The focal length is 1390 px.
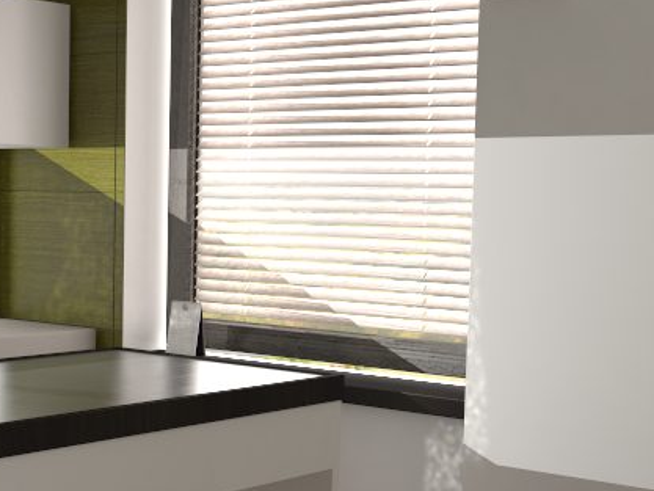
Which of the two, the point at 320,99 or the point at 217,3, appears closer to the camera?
the point at 217,3

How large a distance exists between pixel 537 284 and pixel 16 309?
1.92 metres

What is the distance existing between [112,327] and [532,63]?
63.2 inches

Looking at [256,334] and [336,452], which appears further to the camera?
[256,334]

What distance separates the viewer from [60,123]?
4.20m

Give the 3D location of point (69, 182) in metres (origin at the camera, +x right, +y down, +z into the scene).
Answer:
(-0.79, -0.19, 4.26)

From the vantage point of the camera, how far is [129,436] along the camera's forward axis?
2383mm

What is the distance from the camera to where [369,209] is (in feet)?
12.6

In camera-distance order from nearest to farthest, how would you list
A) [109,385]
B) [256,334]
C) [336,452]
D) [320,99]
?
[109,385], [336,452], [256,334], [320,99]

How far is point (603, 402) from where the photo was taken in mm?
3102

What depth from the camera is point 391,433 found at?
3569 mm

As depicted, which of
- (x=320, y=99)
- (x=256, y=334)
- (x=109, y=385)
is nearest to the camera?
(x=109, y=385)

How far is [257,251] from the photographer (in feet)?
13.4

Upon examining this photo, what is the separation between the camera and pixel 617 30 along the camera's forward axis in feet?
10.1

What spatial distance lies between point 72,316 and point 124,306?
218 millimetres

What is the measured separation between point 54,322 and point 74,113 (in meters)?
0.65

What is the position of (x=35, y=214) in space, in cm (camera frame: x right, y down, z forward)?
(-92, -10, 436)

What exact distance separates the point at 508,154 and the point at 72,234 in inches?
62.2

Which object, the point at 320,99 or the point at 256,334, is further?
the point at 320,99

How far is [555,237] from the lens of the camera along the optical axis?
125 inches

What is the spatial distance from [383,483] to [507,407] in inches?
19.7

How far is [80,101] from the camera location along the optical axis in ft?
13.8

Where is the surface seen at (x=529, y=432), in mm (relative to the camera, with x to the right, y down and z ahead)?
(462, 429, 3210)
